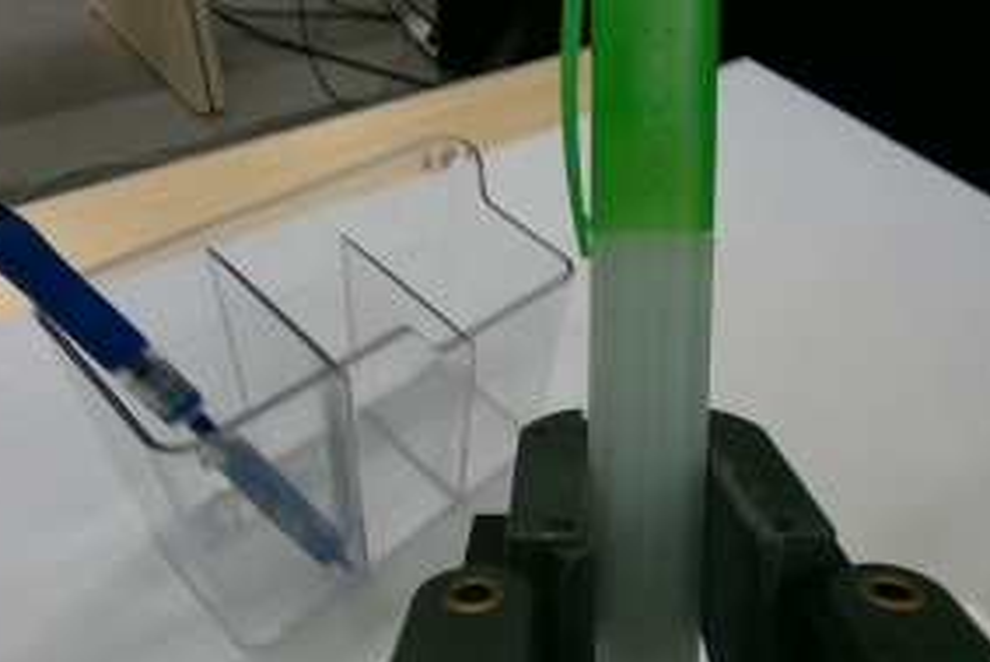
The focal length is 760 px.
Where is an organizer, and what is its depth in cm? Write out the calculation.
Location: (355, 306)
Edges: (263, 205), (424, 528)
Size in pixels = √((424 − 263)² + (528 − 205)²) = 361 px
Real size ≈ 11.3 cm
Depth = focal length × real size ÷ size in pixels = 760 × 11.3 ÷ 361 = 23.8 cm
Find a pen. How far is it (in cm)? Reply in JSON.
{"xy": [15, 250], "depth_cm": 15.7}
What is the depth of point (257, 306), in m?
0.192
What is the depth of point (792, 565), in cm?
7.2
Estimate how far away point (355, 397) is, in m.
0.183
